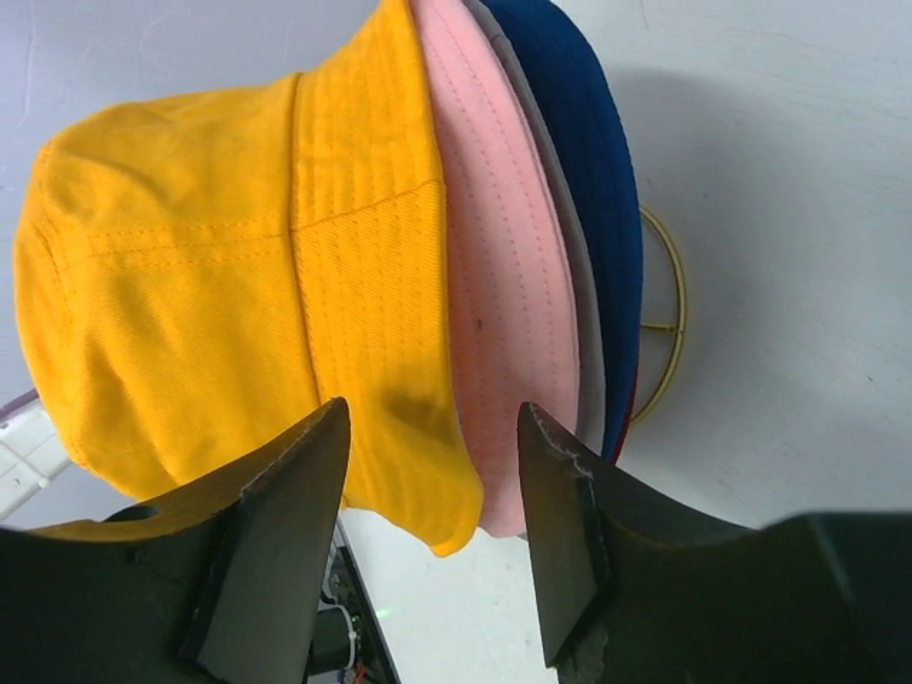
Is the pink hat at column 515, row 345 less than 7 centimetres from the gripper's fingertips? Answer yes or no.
Yes.

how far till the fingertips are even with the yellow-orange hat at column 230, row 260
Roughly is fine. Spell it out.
Five centimetres.

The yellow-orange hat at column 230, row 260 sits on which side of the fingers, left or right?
Left.

